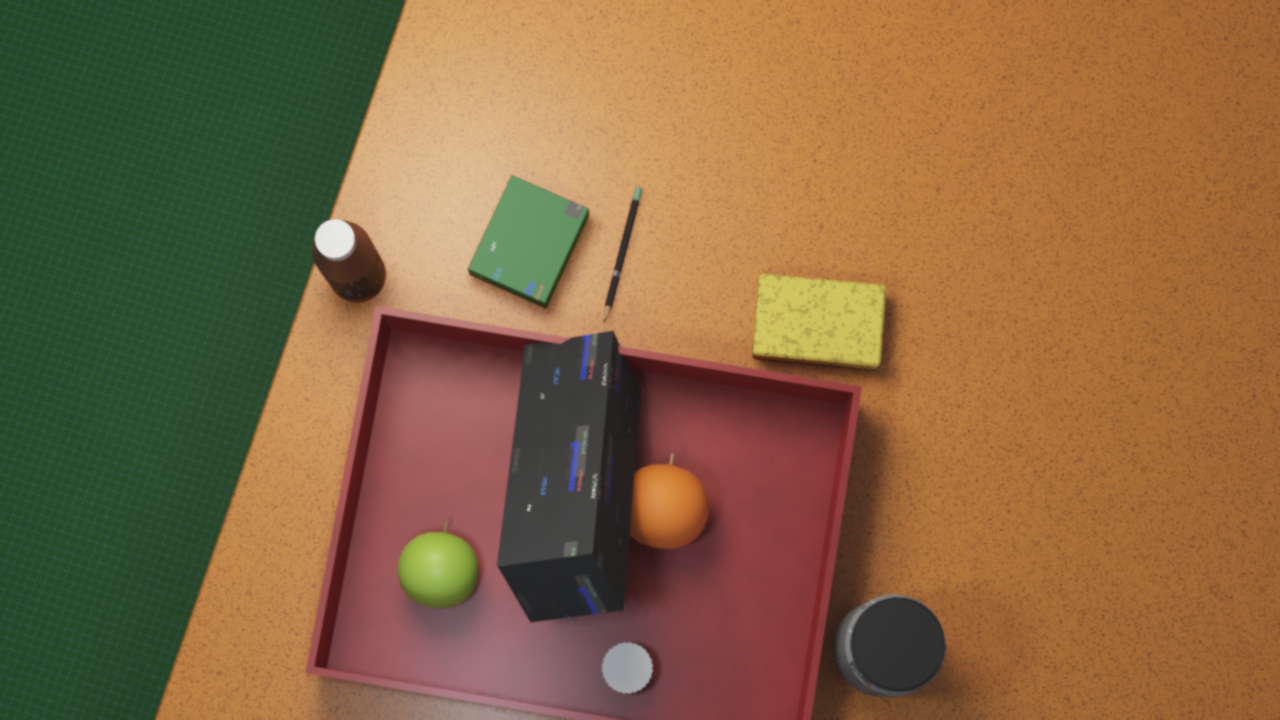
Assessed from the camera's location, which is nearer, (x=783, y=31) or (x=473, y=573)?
(x=473, y=573)

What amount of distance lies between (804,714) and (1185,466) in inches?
15.49

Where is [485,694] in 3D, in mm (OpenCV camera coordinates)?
(-127, 275, 1799)

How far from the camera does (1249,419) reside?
183.9 centimetres

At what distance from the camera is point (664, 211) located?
6.125ft

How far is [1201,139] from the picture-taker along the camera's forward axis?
1.877 meters

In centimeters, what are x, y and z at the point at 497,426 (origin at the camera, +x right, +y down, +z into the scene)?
(-12.0, 5.6, 183.4)

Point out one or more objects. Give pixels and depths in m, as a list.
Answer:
- box [528,241]: 1.834 m
- jar [889,646]: 1.673 m

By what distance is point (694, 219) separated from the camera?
186.6 cm

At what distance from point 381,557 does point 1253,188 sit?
0.804 meters

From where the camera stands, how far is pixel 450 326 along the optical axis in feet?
5.843

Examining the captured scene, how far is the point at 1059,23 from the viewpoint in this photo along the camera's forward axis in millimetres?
1894

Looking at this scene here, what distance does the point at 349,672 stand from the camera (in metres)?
1.801

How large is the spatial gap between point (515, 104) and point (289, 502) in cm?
39.0

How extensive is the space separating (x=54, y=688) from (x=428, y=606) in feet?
3.204

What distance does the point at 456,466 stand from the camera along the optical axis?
6.000ft
